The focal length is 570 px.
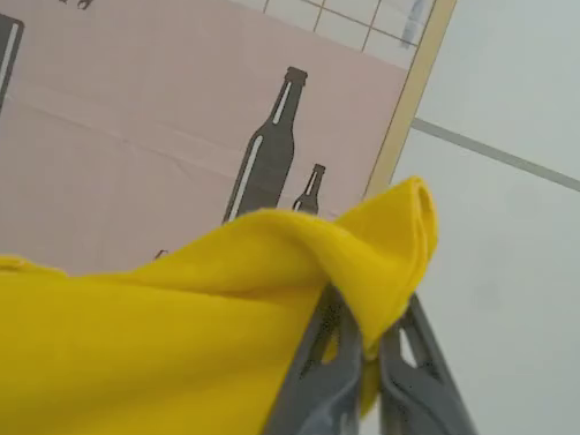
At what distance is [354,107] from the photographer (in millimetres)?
575

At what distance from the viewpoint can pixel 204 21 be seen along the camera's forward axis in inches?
22.33

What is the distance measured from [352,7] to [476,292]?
0.415 m

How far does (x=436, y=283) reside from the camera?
0.762m

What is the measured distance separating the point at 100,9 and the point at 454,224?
48.1cm

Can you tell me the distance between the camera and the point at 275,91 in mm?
575

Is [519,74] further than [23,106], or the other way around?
[519,74]

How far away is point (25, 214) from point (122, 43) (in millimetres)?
194

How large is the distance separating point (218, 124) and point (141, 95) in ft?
0.258

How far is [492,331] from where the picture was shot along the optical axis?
766 mm

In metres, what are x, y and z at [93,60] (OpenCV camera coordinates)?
(-0.187, -0.151, 0.573)

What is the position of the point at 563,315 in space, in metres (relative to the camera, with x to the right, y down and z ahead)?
(0.383, 0.138, 0.760)

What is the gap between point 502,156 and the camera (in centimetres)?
73.1

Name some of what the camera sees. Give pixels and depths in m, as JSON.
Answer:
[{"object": "tablecloth", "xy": [73, 90], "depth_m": 0.577}]

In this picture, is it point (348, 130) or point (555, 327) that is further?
point (555, 327)

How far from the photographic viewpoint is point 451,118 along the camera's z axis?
0.719 meters

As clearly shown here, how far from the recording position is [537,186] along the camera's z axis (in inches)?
29.03
